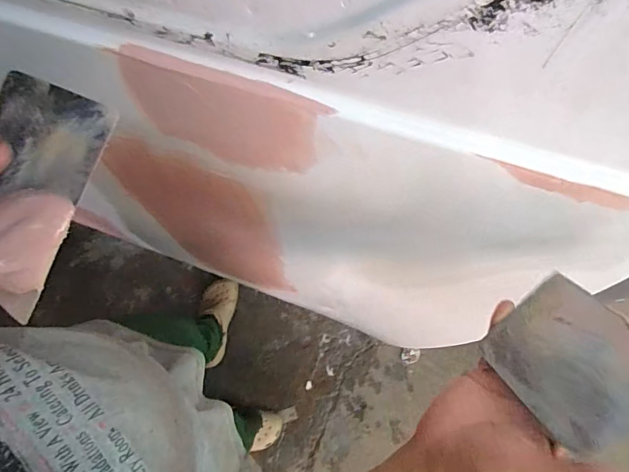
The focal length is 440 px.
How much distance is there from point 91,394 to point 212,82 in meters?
0.277

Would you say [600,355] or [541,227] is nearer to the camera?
[600,355]

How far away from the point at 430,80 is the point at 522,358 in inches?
8.69

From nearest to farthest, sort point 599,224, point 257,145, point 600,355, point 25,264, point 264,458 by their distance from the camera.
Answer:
point 25,264 → point 600,355 → point 599,224 → point 257,145 → point 264,458

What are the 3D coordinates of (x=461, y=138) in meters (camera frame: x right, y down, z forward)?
(0.111, -0.074, 0.323)

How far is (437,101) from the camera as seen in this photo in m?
0.312

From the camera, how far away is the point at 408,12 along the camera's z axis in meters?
0.272

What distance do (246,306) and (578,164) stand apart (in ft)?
4.259

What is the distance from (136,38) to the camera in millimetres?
377

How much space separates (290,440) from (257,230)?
100.6cm

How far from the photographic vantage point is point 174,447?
16.39 inches

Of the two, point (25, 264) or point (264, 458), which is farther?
point (264, 458)

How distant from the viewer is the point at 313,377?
1.405 m

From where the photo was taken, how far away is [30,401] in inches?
13.43

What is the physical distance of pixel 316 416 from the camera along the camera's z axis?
138.4 cm

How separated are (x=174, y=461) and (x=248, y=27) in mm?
382

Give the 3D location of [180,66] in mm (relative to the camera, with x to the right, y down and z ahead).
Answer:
(-113, -143, 376)

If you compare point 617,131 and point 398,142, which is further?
point 398,142

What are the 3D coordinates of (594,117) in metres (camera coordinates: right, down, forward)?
(0.181, -0.076, 0.272)

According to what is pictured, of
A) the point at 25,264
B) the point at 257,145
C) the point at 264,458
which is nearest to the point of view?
the point at 25,264

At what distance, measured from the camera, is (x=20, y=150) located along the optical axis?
0.952ft

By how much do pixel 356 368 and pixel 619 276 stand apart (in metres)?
1.107

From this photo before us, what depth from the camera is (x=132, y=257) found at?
62.81 inches
